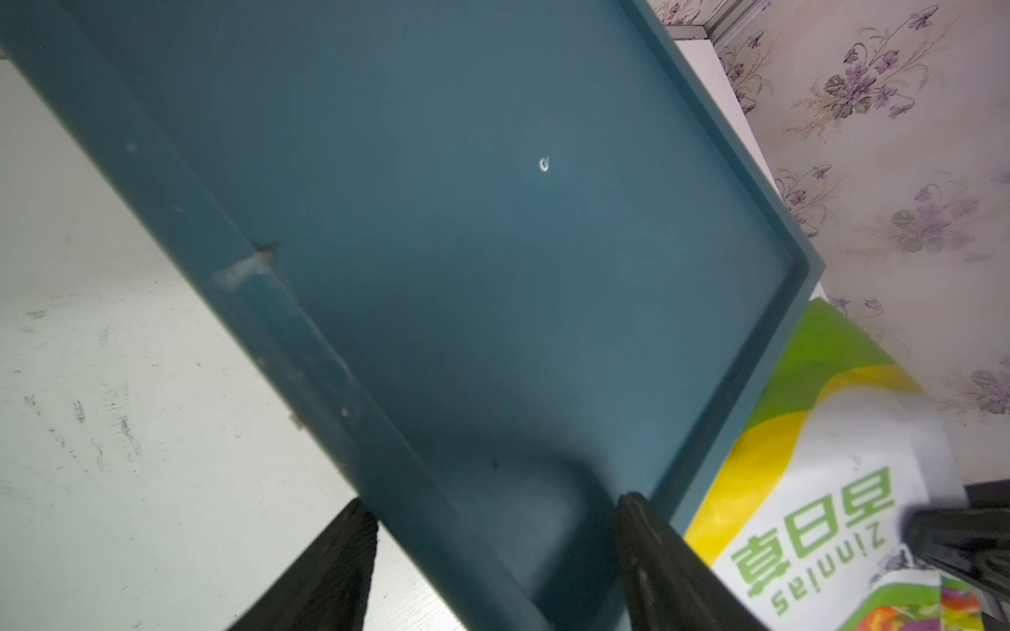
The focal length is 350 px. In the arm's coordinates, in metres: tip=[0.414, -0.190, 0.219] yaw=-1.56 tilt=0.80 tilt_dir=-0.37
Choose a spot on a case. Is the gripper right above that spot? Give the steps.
Case: pixel (438, 219)
Going straight down, the gripper lands at: (499, 511)
Offset right in the picture ~ -0.021 m
Offset up in the picture ~ 0.072 m
Picture right, in the arm's axes = (cos(yaw), sin(yaw)) = (cos(-1.56), sin(-1.56)) = (0.011, -1.000)
Picture up, in the arm's axes = (-sin(yaw), cos(yaw)) = (1.000, 0.011)
Move = offset right * picture right + offset up * picture up = -0.021 * (0.011, -1.000) + 0.072 * (1.000, 0.011) = (0.072, 0.022) m
Target = tip + move = (0.414, -0.190) + (0.072, 0.022) = (0.486, -0.168) m
Distance to move = sqrt(0.072**2 + 0.022**2) = 0.075 m
Lined up (within 0.02 m)? 0.075 >= 0.02, so no
